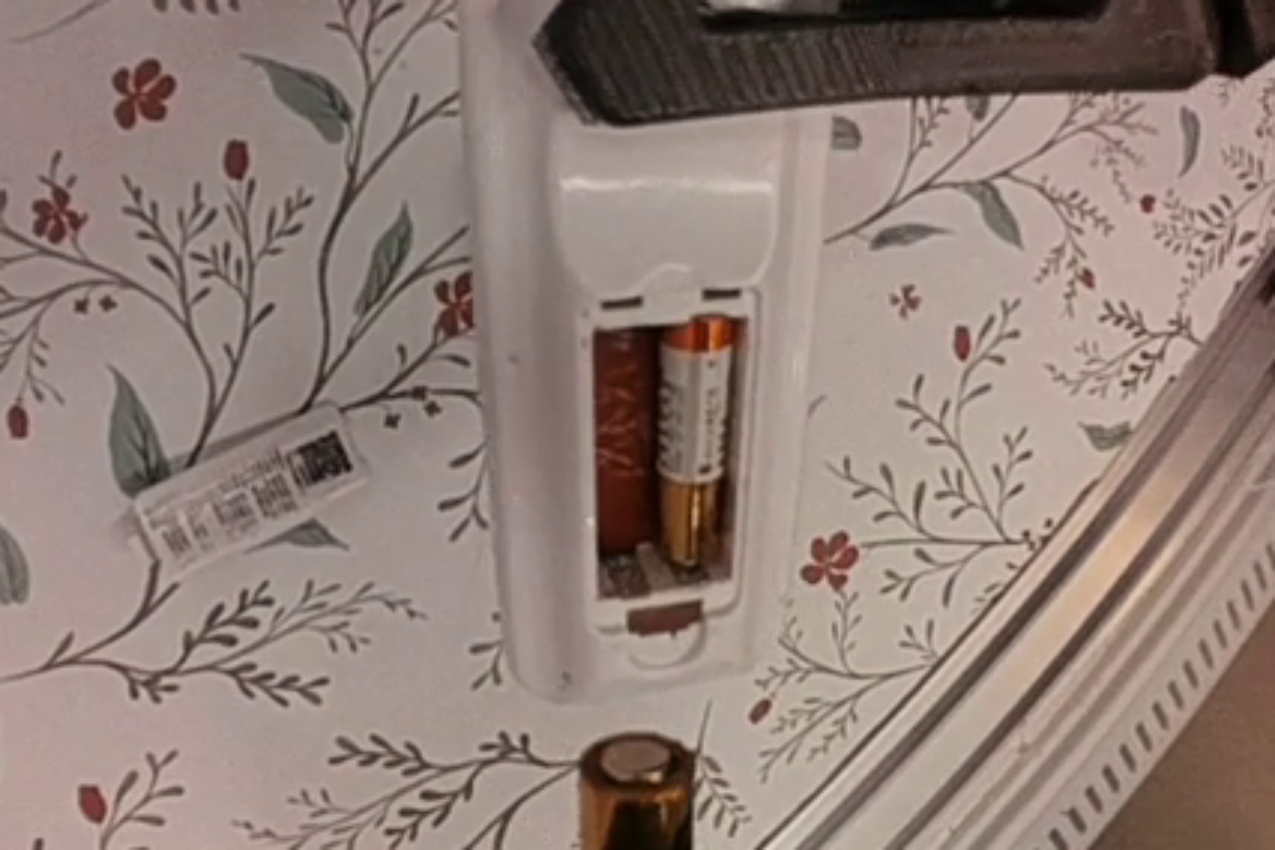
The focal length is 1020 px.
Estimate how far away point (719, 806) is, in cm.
28.9
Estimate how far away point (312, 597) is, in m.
0.244
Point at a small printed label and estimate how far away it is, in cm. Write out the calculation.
Pixel: (231, 504)
Endpoints: (230, 452), (270, 536)
Size in pixels = √((270 − 230)² + (536 − 452)²) = 93 px
True size ≈ 2.2 cm
Depth = focal length × true size ÷ size in pixels = 1020 × 2.2 ÷ 93 = 24.1 cm
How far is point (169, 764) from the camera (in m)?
0.233
